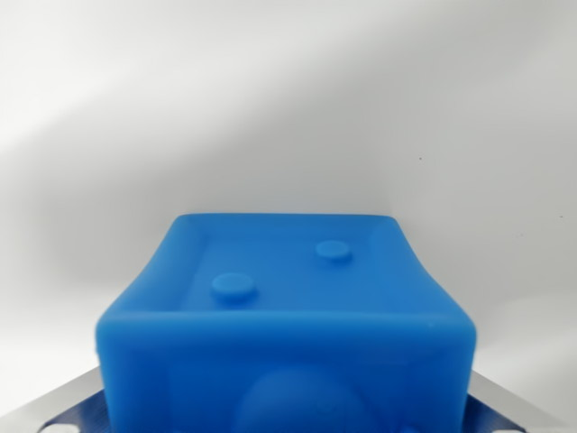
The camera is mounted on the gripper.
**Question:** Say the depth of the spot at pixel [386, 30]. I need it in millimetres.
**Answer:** 98 millimeters

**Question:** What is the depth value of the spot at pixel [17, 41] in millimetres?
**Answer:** 99 millimeters

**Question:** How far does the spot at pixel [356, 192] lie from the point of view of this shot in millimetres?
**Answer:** 109 millimeters

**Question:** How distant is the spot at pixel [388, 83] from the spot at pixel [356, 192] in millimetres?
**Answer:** 26 millimeters

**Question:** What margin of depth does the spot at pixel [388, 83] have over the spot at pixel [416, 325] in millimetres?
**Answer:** 28 millimeters

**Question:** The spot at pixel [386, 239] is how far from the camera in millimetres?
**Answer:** 102 millimeters

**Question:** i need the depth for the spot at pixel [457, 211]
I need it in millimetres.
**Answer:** 110 millimeters

